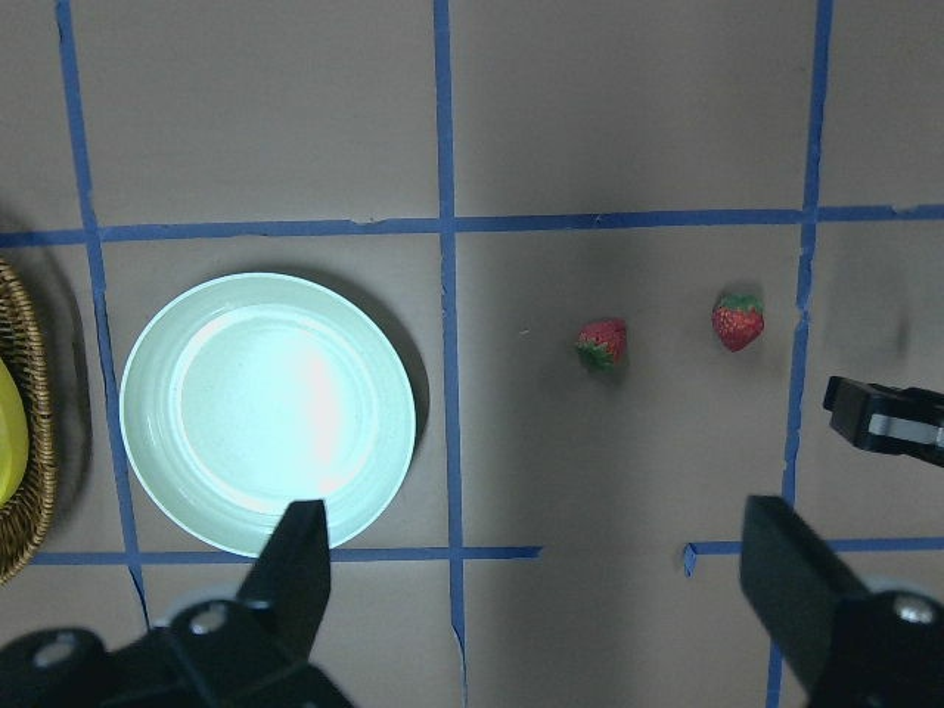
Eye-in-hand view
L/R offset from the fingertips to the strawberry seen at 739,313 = 14.4 cm right
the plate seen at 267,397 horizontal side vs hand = Left
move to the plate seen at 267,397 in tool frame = 16.7 cm left, 5.8 cm down and 30.6 cm forward
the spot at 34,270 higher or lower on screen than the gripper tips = Higher
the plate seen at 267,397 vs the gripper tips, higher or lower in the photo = Higher
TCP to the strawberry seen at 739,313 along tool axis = 28.8 cm
